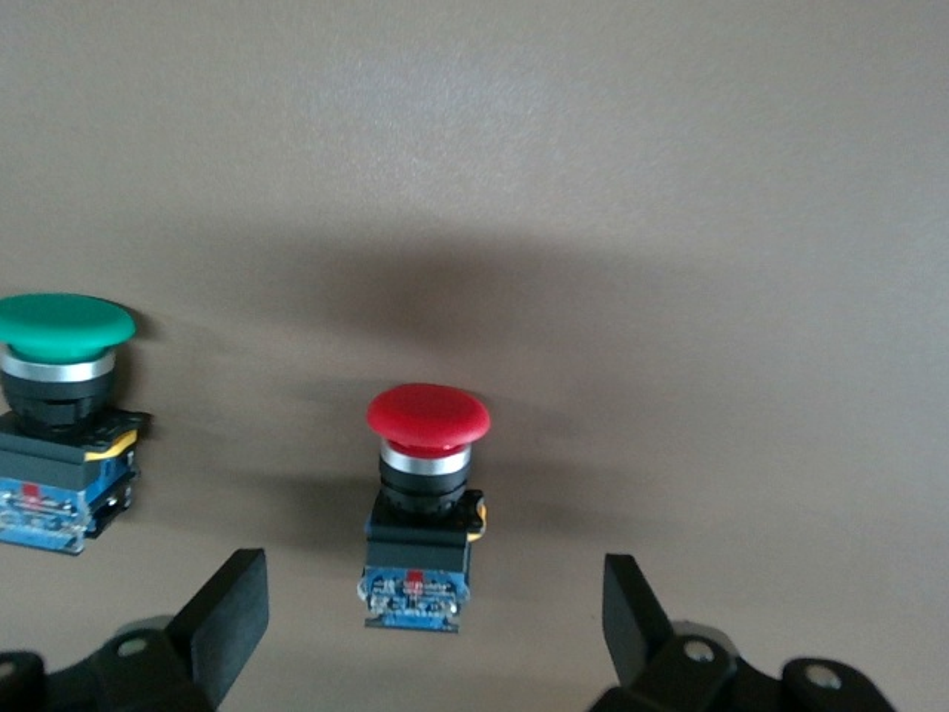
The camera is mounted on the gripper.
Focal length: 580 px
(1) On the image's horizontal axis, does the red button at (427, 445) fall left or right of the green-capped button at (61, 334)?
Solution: right
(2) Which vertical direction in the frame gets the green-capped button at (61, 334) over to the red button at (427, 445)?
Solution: down
